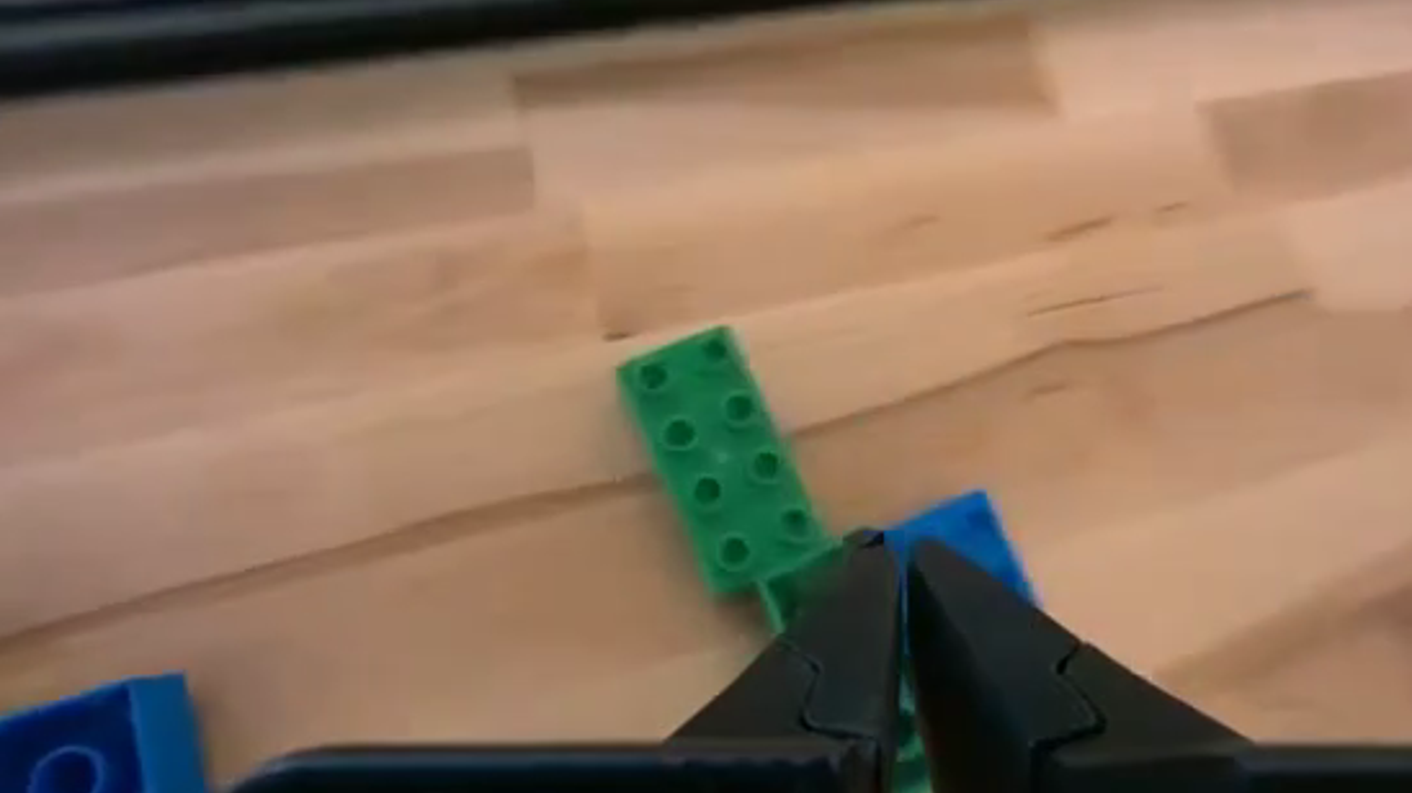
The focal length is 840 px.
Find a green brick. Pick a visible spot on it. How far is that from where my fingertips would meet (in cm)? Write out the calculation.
Where the fingertips would meet: pixel (906, 571), depth ≈ 11.0 cm
Green brick: pixel (720, 457), depth ≈ 20.9 cm
Forward = object depth - fingertip depth = 20.9 - 11.0 = 9.9 cm
Right of the fingertips ≈ -3.7 cm
Down from the fingertips ≈ -1.1 cm
Straight-line distance = sqrt(forward^2 + right^2 + down^2) = sqrt(9.9^2 + (-3.7)^2 + (-1.1)^2) = 10.6 cm
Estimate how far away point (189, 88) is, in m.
0.22
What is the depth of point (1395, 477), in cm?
27.4
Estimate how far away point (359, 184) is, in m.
0.23
